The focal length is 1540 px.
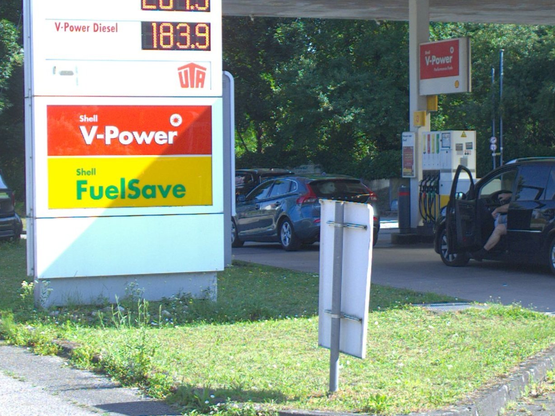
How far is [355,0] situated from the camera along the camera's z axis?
30602 millimetres

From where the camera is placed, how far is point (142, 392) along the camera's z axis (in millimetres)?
10991

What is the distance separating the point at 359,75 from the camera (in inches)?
1845

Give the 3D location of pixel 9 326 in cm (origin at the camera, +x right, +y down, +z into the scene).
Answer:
(-258, 113, 1485)

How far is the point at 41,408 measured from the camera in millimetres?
10486

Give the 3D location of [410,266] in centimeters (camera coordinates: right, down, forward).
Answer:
(198, 87, 2301)

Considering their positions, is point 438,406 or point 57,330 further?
point 57,330

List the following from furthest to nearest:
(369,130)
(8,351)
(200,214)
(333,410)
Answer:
(369,130) > (200,214) > (8,351) > (333,410)

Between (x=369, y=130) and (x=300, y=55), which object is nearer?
(x=300, y=55)

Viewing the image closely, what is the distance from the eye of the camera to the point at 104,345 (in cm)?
1291

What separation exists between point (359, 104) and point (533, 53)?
17.6 ft

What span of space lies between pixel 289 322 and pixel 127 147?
2466mm

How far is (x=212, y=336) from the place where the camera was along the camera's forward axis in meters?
13.9

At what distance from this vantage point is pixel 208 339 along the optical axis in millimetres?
13651

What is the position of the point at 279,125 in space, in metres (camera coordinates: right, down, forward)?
(0.09, -2.95, 55.65)

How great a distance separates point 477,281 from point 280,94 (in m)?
28.6

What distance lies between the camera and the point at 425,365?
12.1 metres

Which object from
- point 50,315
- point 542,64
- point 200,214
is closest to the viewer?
point 50,315

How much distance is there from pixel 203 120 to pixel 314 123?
3171 centimetres

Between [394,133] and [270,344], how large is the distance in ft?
116

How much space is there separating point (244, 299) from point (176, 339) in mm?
3915

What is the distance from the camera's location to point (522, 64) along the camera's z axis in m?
45.2

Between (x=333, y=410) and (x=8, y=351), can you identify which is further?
(x=8, y=351)
